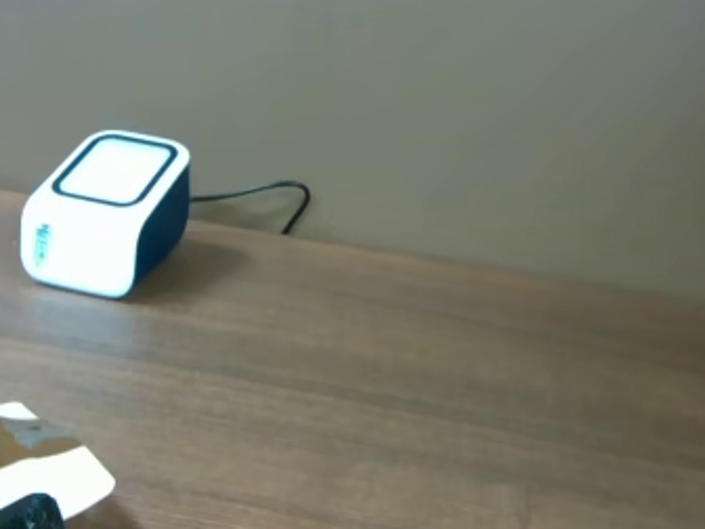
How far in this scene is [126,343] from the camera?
17.75 inches

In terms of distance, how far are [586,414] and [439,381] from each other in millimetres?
98

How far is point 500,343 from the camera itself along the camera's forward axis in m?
0.504

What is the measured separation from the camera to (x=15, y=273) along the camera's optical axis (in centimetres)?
51.9

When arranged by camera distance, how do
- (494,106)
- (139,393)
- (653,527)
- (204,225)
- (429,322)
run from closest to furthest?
(653,527)
(139,393)
(429,322)
(494,106)
(204,225)

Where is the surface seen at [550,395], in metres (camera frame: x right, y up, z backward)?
(0.134, -0.088, -0.450)

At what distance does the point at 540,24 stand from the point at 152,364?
39.0cm

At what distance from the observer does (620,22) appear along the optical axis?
0.530m

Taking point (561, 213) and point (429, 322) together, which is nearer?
point (429, 322)

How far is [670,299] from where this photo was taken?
60.7cm

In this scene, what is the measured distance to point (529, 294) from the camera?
1.915 ft

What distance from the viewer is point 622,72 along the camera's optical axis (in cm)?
54.4

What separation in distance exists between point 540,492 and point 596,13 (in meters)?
0.374

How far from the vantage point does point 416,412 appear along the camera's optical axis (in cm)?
41.7

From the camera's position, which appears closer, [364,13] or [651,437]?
[651,437]

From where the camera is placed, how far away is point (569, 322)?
0.547m

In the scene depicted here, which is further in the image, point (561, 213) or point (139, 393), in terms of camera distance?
point (561, 213)

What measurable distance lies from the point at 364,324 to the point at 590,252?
240 millimetres

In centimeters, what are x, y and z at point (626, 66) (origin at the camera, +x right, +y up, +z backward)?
(22.3, 16.1, -54.2)

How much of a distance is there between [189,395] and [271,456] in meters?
0.071

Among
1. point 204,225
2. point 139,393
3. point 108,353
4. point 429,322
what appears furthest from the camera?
point 204,225

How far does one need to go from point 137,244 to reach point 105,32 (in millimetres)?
222

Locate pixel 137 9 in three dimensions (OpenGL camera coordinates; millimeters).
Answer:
(-178, 213, -583)
